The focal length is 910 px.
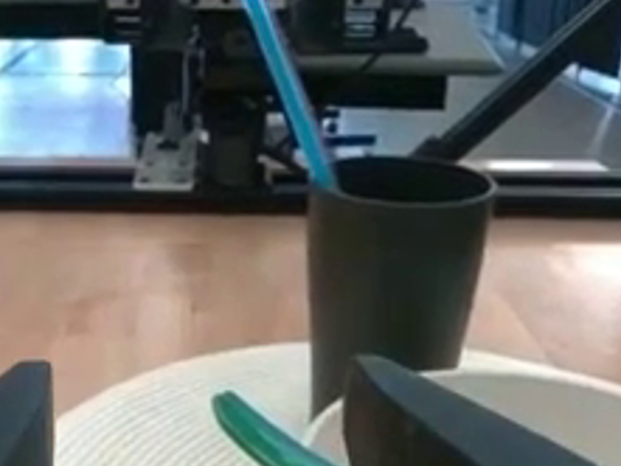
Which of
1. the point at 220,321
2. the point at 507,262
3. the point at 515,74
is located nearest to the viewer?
the point at 220,321

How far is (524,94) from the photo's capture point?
758mm

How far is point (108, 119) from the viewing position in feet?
12.906

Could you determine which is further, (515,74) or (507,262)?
(515,74)

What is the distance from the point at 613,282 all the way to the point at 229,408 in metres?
0.449

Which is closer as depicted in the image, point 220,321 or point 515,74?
point 220,321

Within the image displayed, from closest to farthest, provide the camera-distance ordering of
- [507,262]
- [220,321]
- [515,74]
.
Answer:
[220,321] → [507,262] → [515,74]

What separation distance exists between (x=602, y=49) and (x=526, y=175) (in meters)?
0.125

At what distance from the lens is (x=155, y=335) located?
54.1 centimetres

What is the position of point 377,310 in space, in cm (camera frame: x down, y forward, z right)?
(3.1, 38.5, 2.5)

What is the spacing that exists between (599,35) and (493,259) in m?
0.203

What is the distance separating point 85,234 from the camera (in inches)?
27.49

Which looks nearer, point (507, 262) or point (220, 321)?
point (220, 321)

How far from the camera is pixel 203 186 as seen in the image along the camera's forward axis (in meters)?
0.765

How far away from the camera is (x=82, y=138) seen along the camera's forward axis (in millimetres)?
3613

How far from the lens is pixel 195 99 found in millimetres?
746

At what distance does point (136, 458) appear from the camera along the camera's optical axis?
414 mm

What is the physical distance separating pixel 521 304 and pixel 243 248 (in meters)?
0.195

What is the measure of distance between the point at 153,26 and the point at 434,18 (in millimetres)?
808

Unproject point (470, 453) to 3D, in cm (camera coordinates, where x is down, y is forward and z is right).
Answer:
(1.9, 8.3, 1.3)

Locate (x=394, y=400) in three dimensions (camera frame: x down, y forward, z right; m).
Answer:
(0.017, 0.096, 0.008)

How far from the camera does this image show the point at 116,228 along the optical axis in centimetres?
70.9

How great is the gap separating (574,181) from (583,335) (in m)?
0.291
